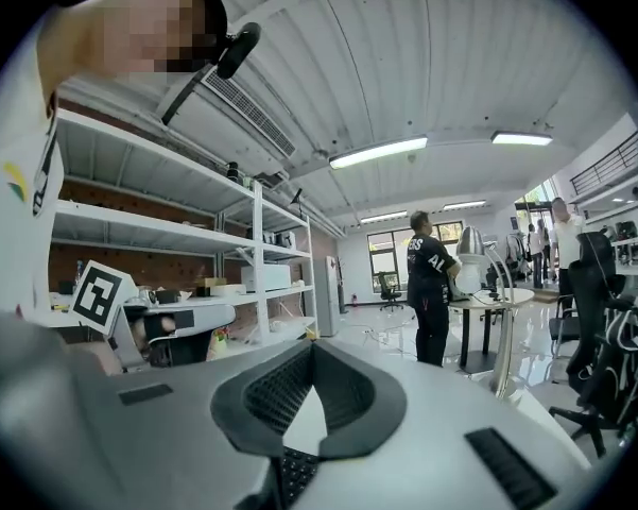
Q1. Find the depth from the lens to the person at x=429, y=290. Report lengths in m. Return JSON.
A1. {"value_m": 1.27}

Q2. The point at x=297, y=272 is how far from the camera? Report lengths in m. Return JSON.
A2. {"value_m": 3.07}

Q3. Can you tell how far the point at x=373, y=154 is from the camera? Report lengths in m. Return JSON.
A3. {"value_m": 1.73}

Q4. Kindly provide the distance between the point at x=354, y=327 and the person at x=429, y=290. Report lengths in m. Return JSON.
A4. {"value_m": 2.25}

